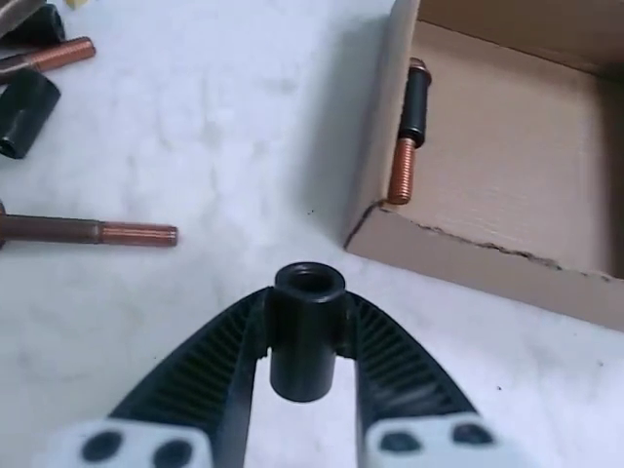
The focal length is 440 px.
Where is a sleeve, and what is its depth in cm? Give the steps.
Position in the image: (307, 332)
Endpoints: (308, 262), (308, 402)
Size in the image = 402 − 262 = 140 px
Actual size ≈ 4.1 cm
Depth = focal length × actual size / size in the image = 440 × 4.1 / 140 = 12.9 cm
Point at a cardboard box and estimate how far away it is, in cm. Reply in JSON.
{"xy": [468, 266], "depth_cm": 17.3}
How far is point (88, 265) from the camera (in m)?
0.174
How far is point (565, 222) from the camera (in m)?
0.217
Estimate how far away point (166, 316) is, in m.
0.173
